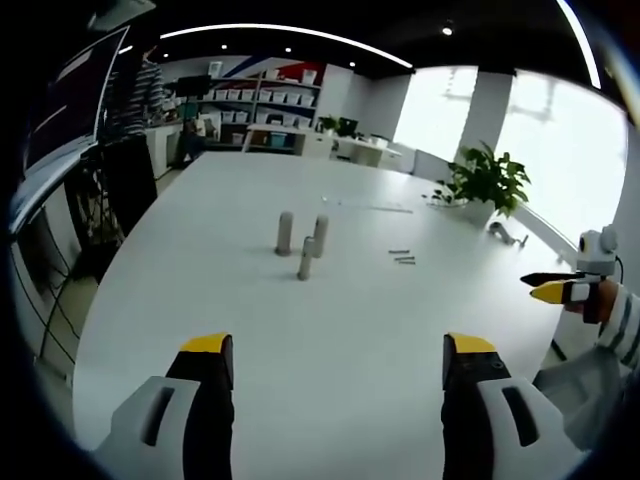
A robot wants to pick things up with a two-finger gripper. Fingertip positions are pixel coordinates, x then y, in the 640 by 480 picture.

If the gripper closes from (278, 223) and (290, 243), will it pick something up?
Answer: Yes

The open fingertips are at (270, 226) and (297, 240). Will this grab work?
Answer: Yes

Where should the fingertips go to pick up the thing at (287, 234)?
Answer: [[267, 238], [301, 227]]

